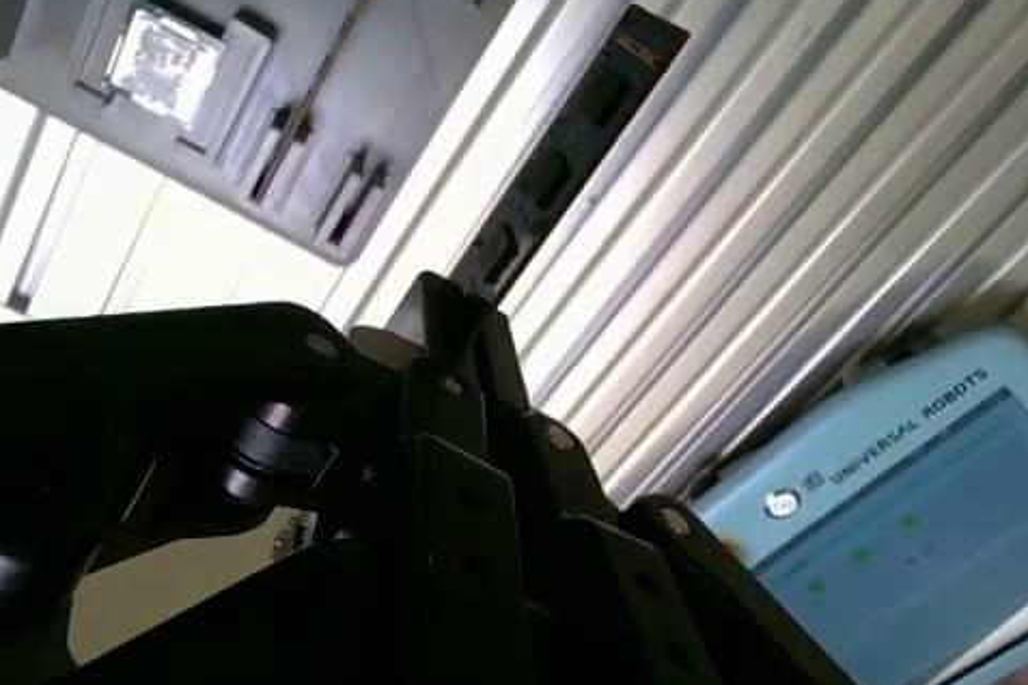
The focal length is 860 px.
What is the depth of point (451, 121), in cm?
35.1
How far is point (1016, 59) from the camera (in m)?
0.339
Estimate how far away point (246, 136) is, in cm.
34.6
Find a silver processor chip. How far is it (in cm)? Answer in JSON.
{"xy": [164, 65], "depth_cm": 32.4}
